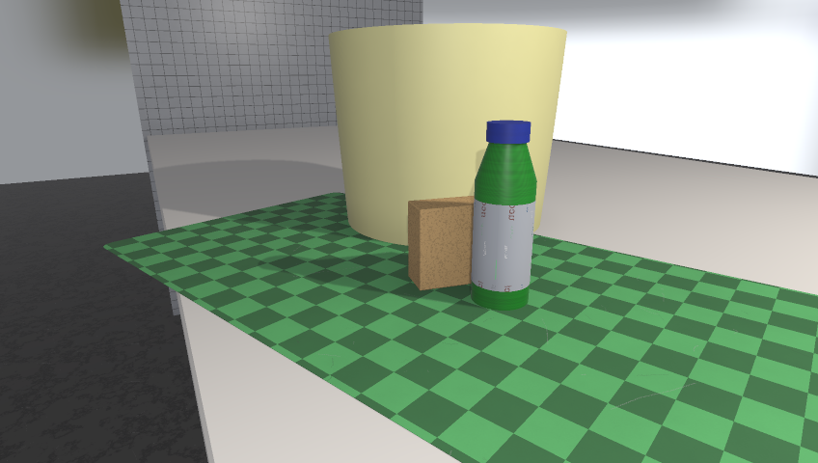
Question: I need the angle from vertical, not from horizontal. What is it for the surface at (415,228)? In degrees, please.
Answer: 0 deg

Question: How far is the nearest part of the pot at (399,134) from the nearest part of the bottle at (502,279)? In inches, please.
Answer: 3.5 inches

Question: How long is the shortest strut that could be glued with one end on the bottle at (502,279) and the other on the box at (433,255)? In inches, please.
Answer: 0.3 inches

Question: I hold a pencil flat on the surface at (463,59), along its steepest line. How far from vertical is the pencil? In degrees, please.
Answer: 3 deg

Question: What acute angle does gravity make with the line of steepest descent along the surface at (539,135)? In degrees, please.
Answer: 3 deg

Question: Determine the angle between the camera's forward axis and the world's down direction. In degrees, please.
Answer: 72 deg

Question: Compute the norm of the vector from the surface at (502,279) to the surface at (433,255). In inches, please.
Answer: 2.4 inches

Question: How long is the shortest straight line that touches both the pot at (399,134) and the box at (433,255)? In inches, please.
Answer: 1.9 inches

